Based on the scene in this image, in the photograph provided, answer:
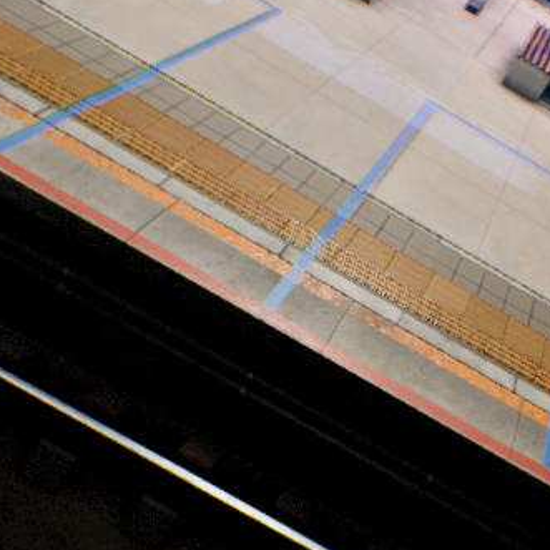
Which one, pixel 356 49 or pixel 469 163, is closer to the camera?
pixel 469 163

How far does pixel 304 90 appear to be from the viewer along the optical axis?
7902 mm

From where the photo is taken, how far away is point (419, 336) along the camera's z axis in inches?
205

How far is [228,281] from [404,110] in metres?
4.81

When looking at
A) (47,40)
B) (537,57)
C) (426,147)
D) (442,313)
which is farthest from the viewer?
(537,57)

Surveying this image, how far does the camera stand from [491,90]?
9953 mm

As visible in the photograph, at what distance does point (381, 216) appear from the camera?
253 inches

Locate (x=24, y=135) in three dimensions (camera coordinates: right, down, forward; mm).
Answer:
(-2292, -1260, 5829)

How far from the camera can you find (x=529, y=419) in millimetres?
4794

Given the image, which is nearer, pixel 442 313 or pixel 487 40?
pixel 442 313

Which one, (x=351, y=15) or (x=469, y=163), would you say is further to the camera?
(x=351, y=15)

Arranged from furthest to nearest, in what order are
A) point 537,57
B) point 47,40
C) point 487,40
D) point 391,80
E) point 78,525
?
point 487,40, point 537,57, point 391,80, point 47,40, point 78,525

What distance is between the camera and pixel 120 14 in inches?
309

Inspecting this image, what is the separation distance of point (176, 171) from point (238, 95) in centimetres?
188

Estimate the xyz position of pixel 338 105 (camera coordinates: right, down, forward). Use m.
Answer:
(0.96, -2.35, 7.89)

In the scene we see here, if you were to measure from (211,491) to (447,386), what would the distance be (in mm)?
2372

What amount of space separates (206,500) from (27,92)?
4501mm

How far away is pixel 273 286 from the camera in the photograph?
5229 millimetres

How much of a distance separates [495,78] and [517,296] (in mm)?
6115

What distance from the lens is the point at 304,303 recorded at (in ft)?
17.0

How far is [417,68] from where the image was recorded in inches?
377

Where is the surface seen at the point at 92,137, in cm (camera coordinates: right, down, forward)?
(-176, -133, 605)

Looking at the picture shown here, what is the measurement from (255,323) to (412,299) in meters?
1.75
